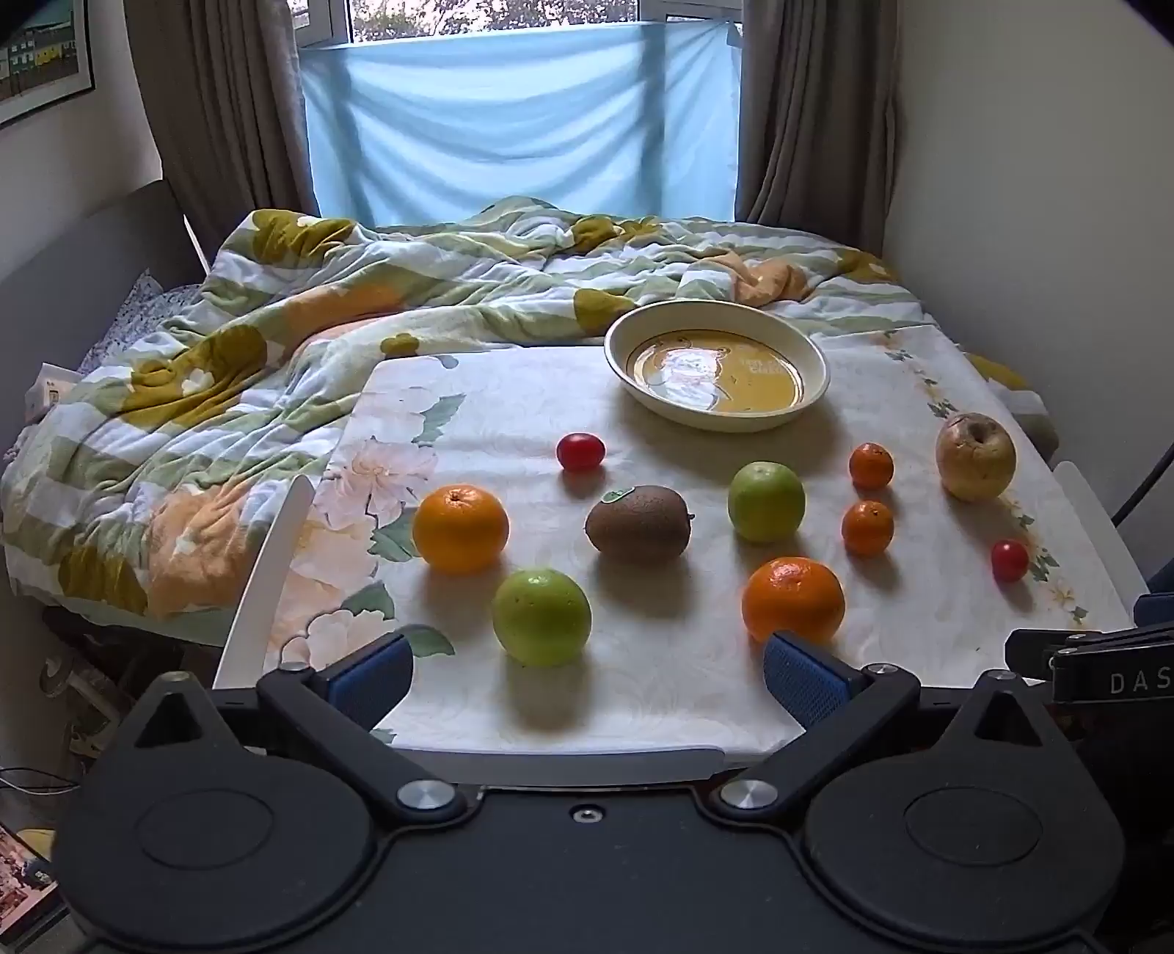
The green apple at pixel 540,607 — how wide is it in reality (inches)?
2.0 in
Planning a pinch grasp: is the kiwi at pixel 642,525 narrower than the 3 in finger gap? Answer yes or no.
yes
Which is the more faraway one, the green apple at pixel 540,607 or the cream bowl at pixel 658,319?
the cream bowl
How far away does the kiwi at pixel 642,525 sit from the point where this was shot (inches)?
12.3 in
